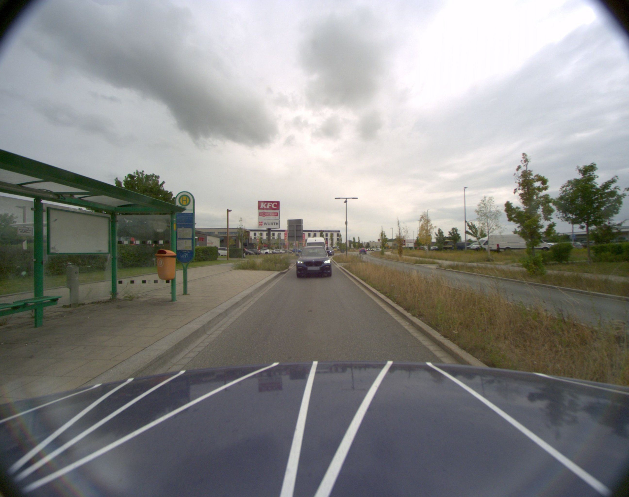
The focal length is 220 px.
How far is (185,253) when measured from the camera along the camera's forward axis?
19.0 meters

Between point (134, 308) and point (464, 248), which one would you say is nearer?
point (134, 308)

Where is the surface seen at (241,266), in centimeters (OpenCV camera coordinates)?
(-478, 101, 1415)

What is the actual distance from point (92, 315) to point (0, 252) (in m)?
7.34

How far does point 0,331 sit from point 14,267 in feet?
25.5

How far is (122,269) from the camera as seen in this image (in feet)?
42.8

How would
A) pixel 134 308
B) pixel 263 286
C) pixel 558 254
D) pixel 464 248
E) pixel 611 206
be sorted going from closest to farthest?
pixel 134 308
pixel 263 286
pixel 611 206
pixel 558 254
pixel 464 248

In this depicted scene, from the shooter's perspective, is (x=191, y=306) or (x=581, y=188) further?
(x=581, y=188)

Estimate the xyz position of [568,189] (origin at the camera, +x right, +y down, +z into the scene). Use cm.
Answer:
(1657, -401, 1446)

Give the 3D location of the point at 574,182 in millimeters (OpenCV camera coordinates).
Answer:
(17289, -4574, 14771)

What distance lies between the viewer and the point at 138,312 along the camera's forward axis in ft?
16.7

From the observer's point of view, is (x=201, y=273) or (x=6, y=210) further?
(x=201, y=273)

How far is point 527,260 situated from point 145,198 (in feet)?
70.2

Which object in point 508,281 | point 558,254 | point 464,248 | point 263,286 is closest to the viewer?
point 263,286

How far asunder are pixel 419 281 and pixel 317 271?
4722 millimetres

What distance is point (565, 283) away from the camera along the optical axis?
8742 millimetres

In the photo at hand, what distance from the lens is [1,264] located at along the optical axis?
8.04 m

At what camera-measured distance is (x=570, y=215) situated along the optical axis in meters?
14.7

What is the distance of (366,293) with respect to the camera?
7945mm

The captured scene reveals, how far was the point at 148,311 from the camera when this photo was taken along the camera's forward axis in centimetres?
518

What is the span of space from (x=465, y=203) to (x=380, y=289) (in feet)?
121

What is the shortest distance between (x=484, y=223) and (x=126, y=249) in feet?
93.1

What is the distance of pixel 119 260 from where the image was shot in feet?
41.5
